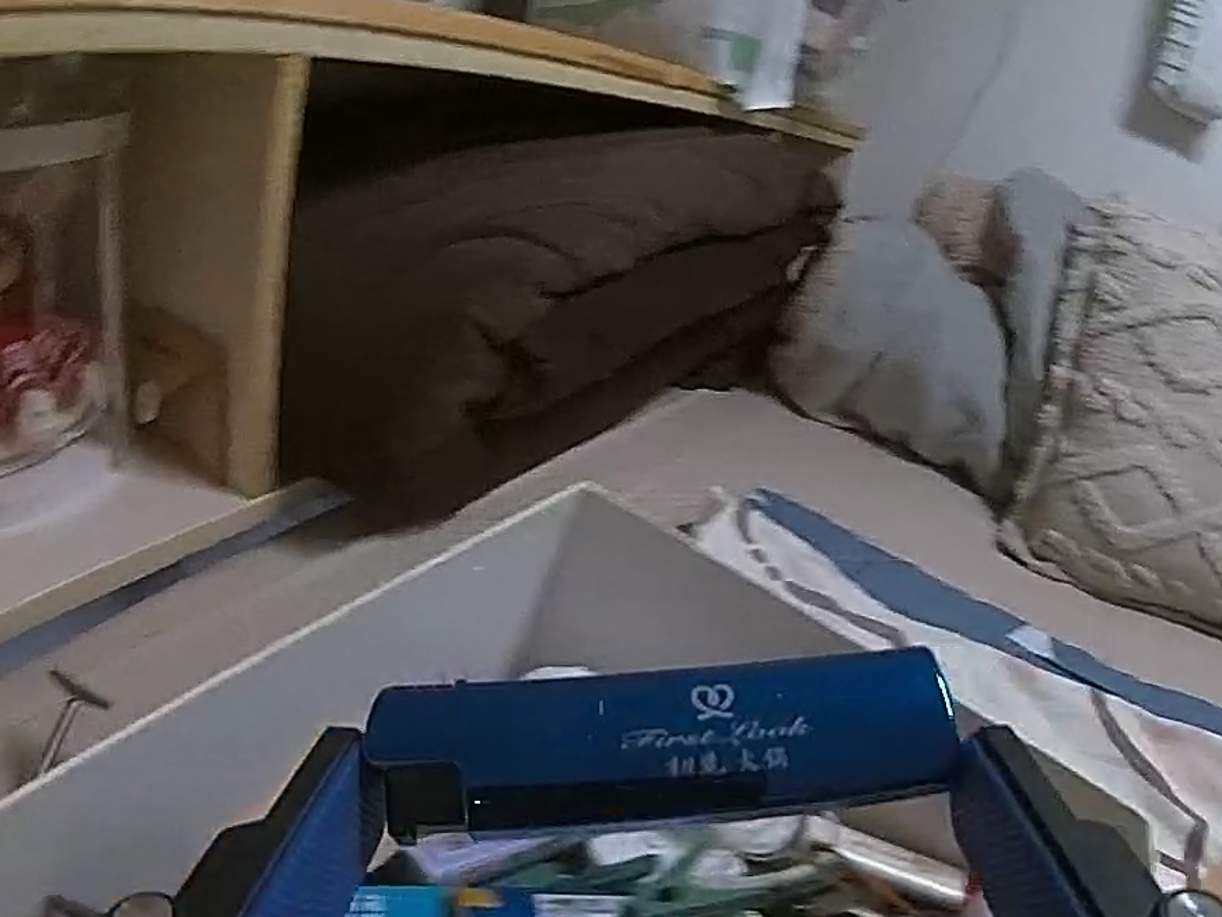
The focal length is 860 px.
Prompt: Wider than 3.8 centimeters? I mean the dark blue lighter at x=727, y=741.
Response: no

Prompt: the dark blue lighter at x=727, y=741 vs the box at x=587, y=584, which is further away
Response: the box

